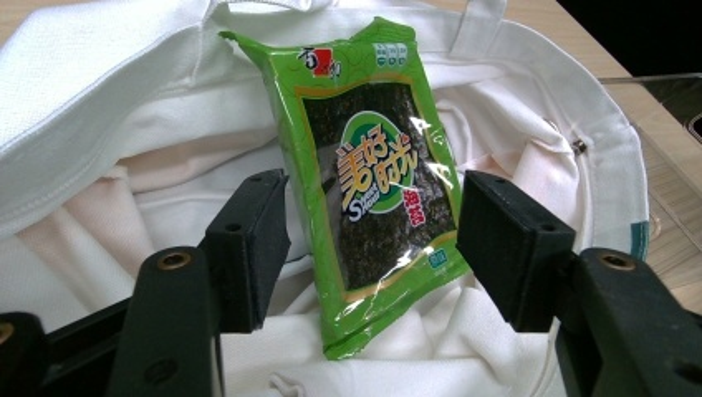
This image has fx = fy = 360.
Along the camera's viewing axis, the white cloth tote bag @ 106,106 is eleven centimetres out.
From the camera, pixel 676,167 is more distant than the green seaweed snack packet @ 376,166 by twenty-three centimetres.
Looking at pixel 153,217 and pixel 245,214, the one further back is pixel 153,217.
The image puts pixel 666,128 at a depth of forty-five centimetres.
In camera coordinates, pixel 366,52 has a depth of seventeen centimetres.
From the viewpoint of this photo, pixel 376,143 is eighteen centimetres away.
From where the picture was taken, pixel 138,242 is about fifteen centimetres away.
